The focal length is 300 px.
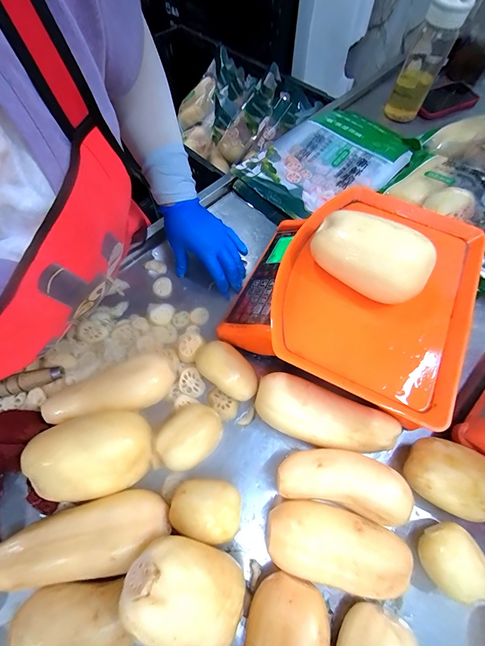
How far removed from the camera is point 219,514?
0.303 meters

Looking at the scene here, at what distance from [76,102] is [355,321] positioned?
0.320 metres

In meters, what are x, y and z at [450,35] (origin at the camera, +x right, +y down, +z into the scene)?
(0.419, -0.580, 0.600)

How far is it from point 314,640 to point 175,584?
0.460 ft

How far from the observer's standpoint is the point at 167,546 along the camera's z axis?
0.277 m

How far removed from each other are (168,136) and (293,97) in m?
0.529

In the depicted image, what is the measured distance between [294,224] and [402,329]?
241mm

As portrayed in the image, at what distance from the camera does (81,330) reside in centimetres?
44.5

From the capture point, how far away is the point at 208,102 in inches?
35.86

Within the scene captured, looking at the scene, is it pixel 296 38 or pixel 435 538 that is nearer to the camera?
pixel 435 538

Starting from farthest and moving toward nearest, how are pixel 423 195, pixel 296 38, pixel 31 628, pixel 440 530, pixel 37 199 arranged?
pixel 296 38 > pixel 423 195 > pixel 440 530 > pixel 31 628 > pixel 37 199

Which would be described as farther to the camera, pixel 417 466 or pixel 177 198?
pixel 177 198

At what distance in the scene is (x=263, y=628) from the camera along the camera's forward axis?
0.927 ft

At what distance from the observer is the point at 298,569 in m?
0.299

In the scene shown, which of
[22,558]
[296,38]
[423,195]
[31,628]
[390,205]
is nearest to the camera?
[31,628]

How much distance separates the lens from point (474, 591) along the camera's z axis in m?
0.300

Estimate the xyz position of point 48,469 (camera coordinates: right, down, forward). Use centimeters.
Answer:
(-20.9, 15.8, 32.1)

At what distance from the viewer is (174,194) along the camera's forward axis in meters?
0.420

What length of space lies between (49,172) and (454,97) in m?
1.107

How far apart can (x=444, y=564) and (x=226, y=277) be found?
1.440ft

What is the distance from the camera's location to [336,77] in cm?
105.6

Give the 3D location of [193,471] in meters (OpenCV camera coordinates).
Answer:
(-0.061, 0.186, 0.373)

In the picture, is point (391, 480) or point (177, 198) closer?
point (391, 480)
